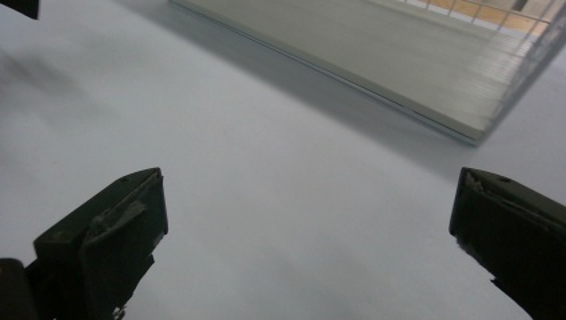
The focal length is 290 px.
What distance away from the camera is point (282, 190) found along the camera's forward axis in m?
0.206

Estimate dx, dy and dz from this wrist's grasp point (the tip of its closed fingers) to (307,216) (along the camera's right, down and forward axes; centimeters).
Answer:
(0.8, 3.1, 8.1)

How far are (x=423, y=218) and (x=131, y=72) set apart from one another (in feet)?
0.956

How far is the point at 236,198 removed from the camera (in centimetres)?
20.3

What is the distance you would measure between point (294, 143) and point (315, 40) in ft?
0.411

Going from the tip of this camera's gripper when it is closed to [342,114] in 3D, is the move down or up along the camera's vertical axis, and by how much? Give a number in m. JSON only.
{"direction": "up", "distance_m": 0.046}

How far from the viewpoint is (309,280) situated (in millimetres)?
170

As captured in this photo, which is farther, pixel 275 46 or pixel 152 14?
pixel 152 14

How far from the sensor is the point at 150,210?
7.2 centimetres

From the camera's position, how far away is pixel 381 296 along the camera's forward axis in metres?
0.164

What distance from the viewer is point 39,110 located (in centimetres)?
25.6

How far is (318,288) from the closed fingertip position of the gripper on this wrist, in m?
0.088

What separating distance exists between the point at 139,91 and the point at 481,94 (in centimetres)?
30.2

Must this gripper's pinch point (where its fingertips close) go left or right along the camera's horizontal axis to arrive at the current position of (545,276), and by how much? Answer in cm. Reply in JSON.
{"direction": "right", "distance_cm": 4.9}

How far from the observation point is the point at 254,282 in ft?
0.557

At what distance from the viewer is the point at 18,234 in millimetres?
188

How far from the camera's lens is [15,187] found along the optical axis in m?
0.208

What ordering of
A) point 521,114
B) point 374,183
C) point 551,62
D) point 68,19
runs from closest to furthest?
1. point 374,183
2. point 521,114
3. point 551,62
4. point 68,19

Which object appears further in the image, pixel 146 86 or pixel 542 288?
pixel 146 86

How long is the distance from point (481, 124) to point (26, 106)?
1.263 feet

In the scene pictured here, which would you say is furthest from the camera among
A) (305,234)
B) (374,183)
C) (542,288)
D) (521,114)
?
(521,114)

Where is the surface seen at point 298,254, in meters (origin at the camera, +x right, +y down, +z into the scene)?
(0.010, 0.058, 0.179)

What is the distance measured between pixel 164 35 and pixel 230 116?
16.0 centimetres

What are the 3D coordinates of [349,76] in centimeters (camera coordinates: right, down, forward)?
(6.0, -7.5, 26.3)

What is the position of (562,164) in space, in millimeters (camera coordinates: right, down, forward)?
(208, 4, 214)

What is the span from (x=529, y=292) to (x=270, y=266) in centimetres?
13.0

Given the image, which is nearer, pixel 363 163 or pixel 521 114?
pixel 363 163
